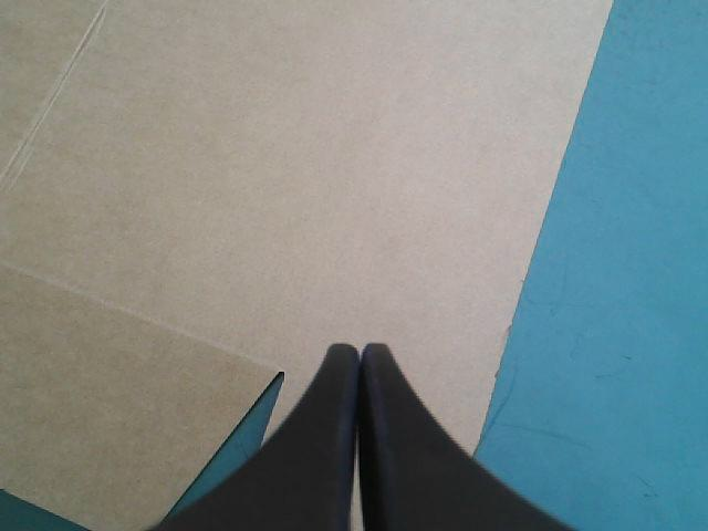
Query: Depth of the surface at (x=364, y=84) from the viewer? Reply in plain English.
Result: Looks like 32 cm.
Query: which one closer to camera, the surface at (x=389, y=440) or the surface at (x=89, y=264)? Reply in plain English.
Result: Looks like the surface at (x=389, y=440).
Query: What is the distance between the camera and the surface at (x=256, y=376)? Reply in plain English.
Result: Around 27 cm.
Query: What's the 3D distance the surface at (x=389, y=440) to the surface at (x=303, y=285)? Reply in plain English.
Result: It's about 21 cm.
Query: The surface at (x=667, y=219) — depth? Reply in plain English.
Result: That's 30 cm.
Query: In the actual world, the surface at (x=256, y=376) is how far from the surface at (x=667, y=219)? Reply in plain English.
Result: About 23 cm.
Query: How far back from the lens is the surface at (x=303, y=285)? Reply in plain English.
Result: The camera is 29 cm from the surface at (x=303, y=285).
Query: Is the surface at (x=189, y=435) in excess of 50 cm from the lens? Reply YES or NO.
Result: NO.
